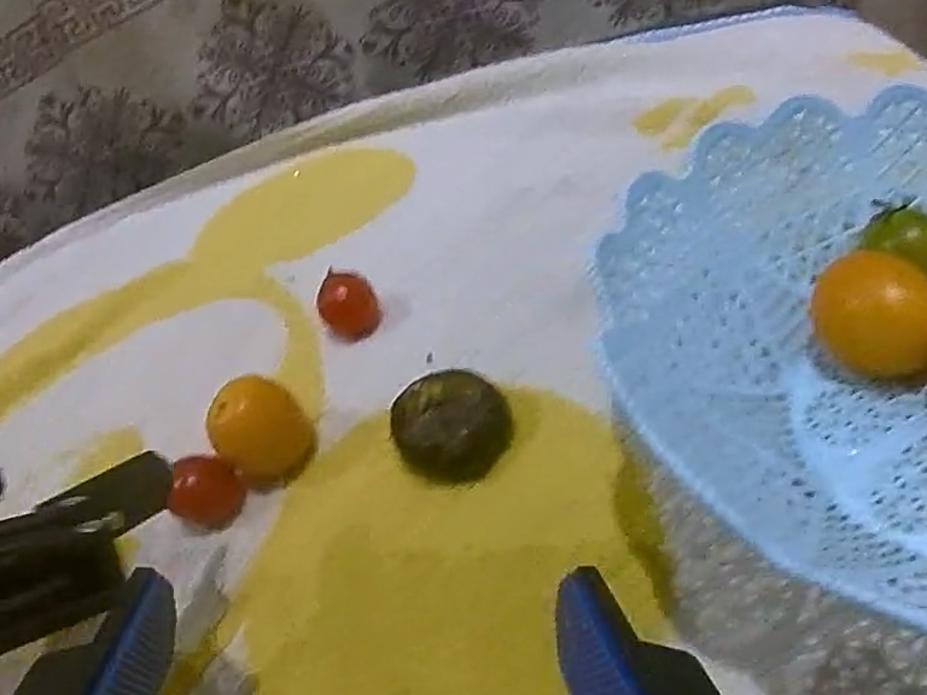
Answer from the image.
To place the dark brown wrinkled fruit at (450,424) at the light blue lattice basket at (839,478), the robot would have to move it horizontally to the right in the image.
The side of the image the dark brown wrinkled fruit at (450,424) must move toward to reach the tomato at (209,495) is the left.
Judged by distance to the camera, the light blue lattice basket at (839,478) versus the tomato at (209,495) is closer.
